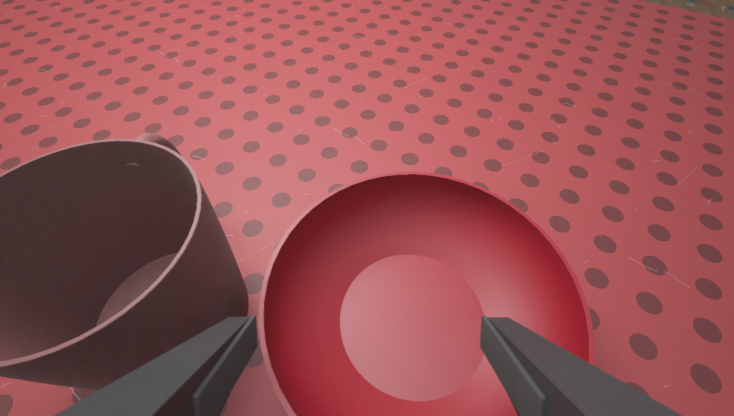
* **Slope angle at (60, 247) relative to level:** 86 deg
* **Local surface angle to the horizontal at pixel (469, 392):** 30 deg
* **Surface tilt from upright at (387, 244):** 60 deg
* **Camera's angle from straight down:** 37 deg
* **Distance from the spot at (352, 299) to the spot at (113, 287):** 12 centimeters
